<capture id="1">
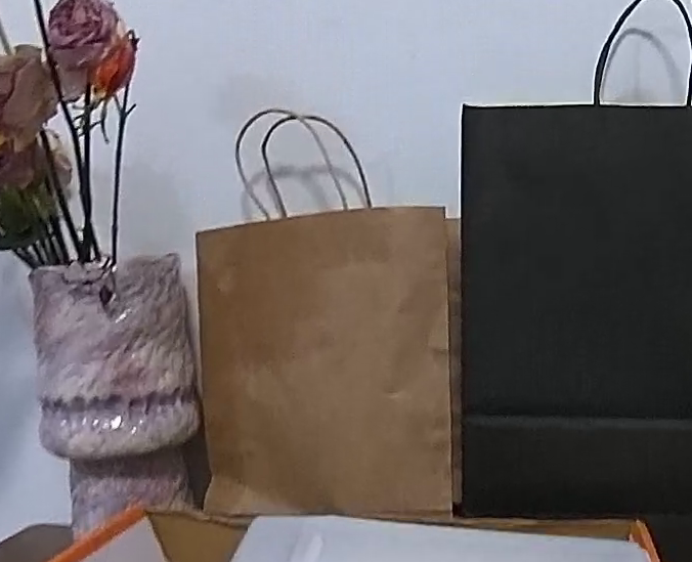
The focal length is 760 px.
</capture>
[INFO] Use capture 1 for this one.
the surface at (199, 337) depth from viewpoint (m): 0.61
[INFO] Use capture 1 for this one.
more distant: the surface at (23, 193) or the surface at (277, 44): surface at (277, 44)
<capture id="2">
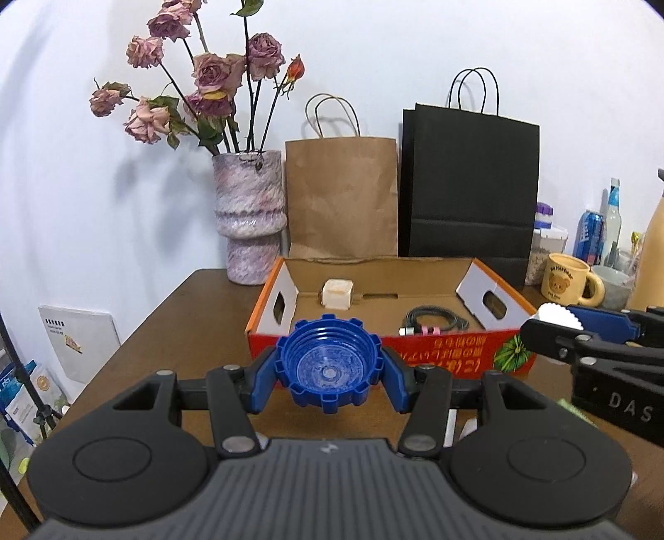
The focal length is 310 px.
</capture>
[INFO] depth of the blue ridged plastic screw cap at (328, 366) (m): 0.15
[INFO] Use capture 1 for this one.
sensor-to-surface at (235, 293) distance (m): 0.59
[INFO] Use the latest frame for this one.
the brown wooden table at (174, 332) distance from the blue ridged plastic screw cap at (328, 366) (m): 0.34
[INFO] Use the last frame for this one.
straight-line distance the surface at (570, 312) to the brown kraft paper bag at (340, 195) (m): 0.44
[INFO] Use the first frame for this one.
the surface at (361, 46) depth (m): 0.60
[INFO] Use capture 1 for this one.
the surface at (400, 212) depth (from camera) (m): 0.54
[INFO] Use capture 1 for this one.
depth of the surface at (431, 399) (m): 0.52
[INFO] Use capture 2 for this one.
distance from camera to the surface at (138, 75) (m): 0.50
